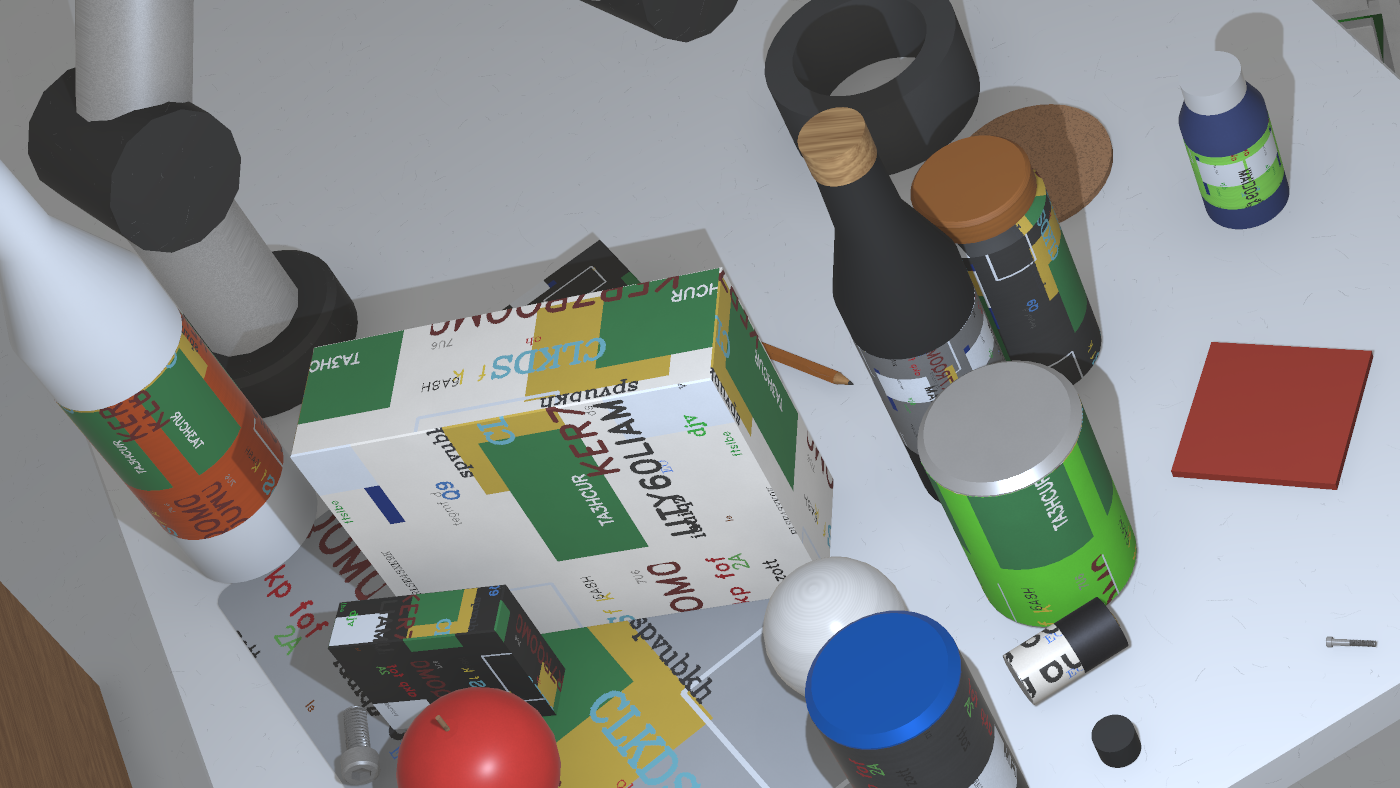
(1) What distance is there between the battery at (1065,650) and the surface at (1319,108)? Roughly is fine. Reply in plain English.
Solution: roughly 0.4 m
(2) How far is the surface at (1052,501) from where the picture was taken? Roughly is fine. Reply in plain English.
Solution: 1.1 m.
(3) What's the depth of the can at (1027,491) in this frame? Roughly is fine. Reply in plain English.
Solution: Around 1.1 m.
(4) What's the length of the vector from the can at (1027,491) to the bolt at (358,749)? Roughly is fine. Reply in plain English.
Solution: Approximately 0.4 m.
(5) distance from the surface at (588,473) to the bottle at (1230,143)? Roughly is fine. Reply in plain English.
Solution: Somewhere around 0.3 m.
